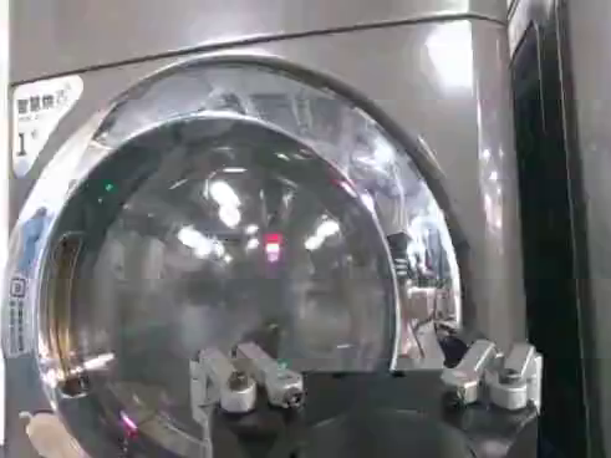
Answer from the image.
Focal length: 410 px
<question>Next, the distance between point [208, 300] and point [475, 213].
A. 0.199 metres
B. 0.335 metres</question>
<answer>B</answer>
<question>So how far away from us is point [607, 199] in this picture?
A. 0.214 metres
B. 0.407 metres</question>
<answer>B</answer>
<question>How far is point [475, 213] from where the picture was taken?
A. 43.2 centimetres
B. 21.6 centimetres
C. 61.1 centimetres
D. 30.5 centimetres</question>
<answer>A</answer>
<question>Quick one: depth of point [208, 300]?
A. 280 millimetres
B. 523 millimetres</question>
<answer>B</answer>
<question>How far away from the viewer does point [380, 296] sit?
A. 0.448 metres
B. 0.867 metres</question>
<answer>A</answer>
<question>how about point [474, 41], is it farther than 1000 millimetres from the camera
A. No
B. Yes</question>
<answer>A</answer>
